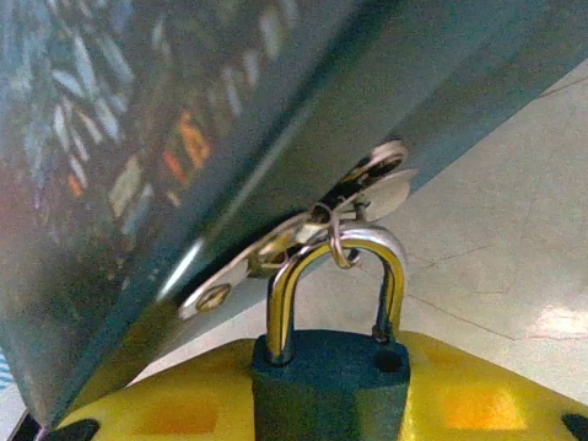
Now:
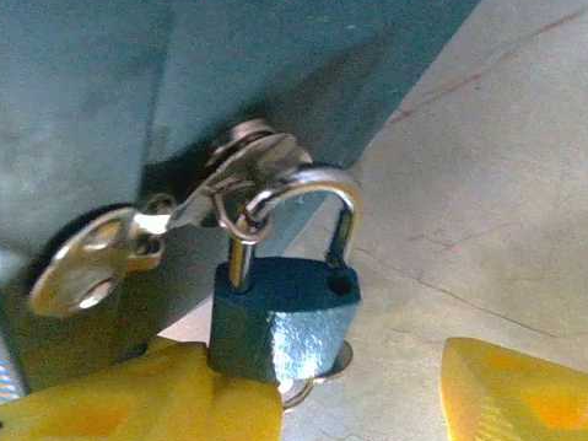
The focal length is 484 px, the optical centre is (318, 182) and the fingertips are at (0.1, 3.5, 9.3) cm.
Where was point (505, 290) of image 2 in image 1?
[475, 301]
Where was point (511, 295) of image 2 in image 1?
[480, 305]
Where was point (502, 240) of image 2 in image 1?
[478, 259]
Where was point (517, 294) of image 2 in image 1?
[485, 304]
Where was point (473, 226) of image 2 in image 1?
[455, 248]
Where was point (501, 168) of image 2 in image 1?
[482, 203]
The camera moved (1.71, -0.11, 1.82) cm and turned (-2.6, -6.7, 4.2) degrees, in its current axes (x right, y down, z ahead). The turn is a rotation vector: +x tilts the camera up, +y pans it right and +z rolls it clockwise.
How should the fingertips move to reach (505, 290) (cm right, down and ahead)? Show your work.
In image 1: (475, 301)
Lens distortion: small
Without the rotation = (475, 301) rotated by (2.6, 6.7, -4.2) degrees = (546, 269)
Disparity in x = 546 - 505 = 41 px
Pixels from centre = 546 - 318 = 228 px
Depth = (focal length * move right - pixels from centre * move ahead) / disparity = (484 * 1.71 - 228 * 1.82) / 41 = (827.64 - 414.96) / 41 = 412.68 / 41 = 10.1 cm
Right of the camera = (x - centre x) * depth / focal length = (505 - 318) * 10.1 / 484 = 3.9 cm
Down from the camera = (y - centre y) * depth / focal length = (290 - 182) * 10.1 / 484 = 2.3 cm
Offset = (right, down, depth) - fingertips = (3.9, 2.3, 10.1) - (0.1, 3.5, 9.3) = (3.8, -1.2, 0.8) cm
Is that point where the fingertips would close? maybe
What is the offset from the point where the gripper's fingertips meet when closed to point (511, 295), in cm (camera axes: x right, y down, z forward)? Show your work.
In image 1: (480, 305)
Lens distortion: small
Without the rotation = (480, 305) rotated by (2.6, 6.7, -4.2) degrees = (552, 273)
Disparity in x = 552 - 511 = 41 px
Pixels from centre = 552 - 318 = 234 px
Depth = (focal length * move right - pixels from centre * move ahead) / disparity = (484 * 1.71 - 234 * 1.82) / 41 = (827.64 - 425.88) / 41 = 401.76 / 41 = 9.8 cm
Right of the camera = (x - centre x) * depth / focal length = (511 - 318) * 9.8 / 484 = 3.9 cm
Down from the camera = (y - centre y) * depth / focal length = (295 - 182) * 9.8 / 484 = 2.3 cm
Offset = (right, down, depth) - fingertips = (3.9, 2.3, 9.8) - (0.1, 3.5, 9.3) = (3.8, -1.2, 0.5) cm
Is that point where the fingertips would close? maybe
